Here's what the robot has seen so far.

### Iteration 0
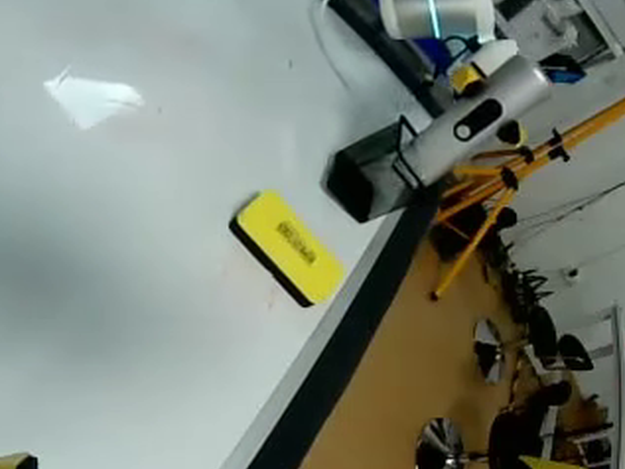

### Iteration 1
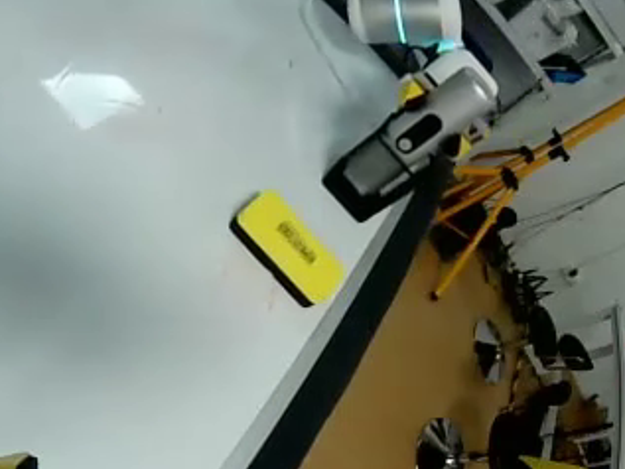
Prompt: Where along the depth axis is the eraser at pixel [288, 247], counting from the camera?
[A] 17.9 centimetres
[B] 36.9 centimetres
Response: B

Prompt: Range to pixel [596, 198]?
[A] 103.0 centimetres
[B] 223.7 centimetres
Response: B

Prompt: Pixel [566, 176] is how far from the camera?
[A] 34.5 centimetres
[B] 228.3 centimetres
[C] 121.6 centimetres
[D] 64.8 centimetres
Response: B

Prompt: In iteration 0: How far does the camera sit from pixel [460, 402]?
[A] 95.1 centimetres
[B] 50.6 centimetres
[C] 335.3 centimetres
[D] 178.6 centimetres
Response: D

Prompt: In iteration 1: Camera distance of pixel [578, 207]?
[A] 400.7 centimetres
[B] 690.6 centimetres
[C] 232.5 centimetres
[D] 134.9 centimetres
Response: C

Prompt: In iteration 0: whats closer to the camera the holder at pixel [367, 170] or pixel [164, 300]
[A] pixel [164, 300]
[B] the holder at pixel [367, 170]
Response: A

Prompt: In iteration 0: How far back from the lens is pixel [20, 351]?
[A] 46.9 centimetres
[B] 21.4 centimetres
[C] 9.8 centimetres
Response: B

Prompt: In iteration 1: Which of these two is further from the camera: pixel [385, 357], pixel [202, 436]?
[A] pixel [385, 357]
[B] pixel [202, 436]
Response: A

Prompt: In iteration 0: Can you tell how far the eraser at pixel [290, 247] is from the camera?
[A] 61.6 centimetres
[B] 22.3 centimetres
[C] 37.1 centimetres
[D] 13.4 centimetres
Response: C

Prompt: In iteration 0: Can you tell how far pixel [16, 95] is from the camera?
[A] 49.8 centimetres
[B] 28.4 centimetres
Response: B

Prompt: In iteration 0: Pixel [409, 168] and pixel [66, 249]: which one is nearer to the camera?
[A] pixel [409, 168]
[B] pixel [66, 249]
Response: B

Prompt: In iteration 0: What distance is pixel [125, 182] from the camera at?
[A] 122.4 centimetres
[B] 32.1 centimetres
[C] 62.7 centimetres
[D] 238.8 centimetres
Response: B

